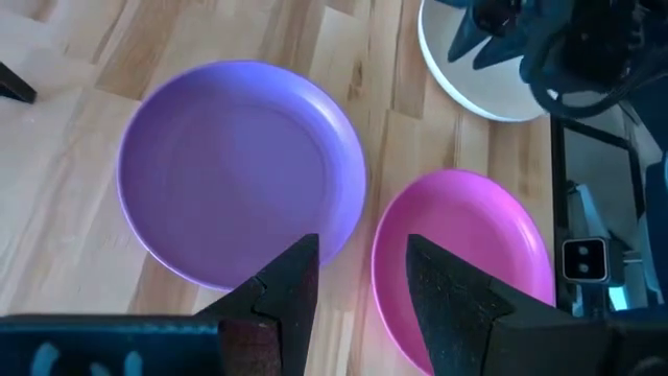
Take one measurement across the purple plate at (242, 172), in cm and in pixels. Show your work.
Actual span ≈ 19.6 cm
Edges: (122, 203), (357, 138)
Span in pixels = √((357 - 122)² + (203 - 138)²) = 244 px
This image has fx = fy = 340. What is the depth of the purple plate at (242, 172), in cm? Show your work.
Depth = focal length × actual span / span in pixels = 340 × 19.6 / 244 = 27.3 cm
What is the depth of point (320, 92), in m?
0.311
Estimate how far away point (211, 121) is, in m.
0.298
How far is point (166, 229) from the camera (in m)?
0.263
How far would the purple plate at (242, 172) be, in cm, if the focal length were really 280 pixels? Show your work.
Depth = focal length × actual span / span in pixels = 280 × 19.6 / 244 = 22.5 cm
